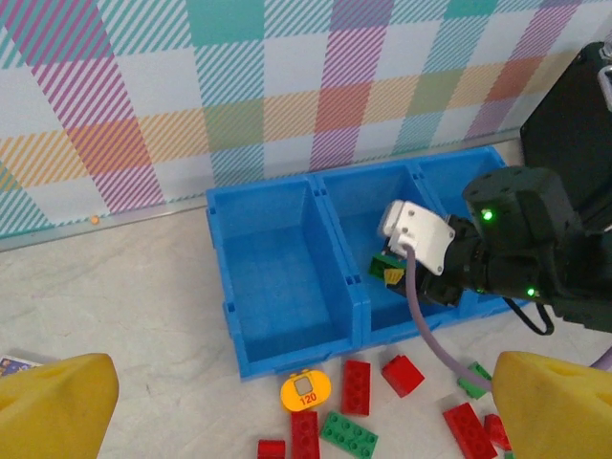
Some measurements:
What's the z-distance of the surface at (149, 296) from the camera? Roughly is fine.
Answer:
The scene depth at the surface at (149, 296) is 54 cm.
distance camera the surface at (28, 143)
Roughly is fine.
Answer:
The distance between the lens and the surface at (28, 143) is 47 cm.
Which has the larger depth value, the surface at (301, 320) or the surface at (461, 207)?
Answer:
Of the surface at (301, 320) and the surface at (461, 207), the more remote from the camera is the surface at (461, 207).
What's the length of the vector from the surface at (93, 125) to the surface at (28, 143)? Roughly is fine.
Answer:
Taking depth into account, the surface at (93, 125) and the surface at (28, 143) are 8 cm apart.
